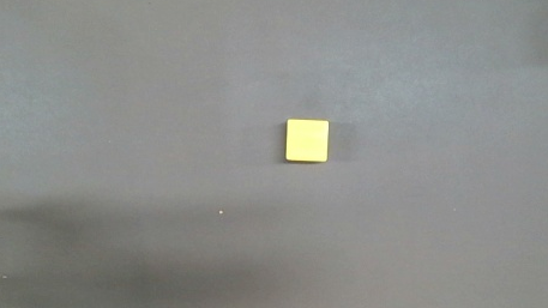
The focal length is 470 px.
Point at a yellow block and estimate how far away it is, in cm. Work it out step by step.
Location: (306, 136)
Endpoints: (287, 139), (328, 141)
Size in pixels = √((328 - 287)² + (141 - 139)²) = 41 px
True size ≈ 4.9 cm
Depth = focal length · true size / size in pixels = 470 · 4.9 / 41 = 56.2 cm
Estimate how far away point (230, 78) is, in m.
0.59
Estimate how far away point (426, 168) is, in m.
0.61
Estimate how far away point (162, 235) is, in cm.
62.5
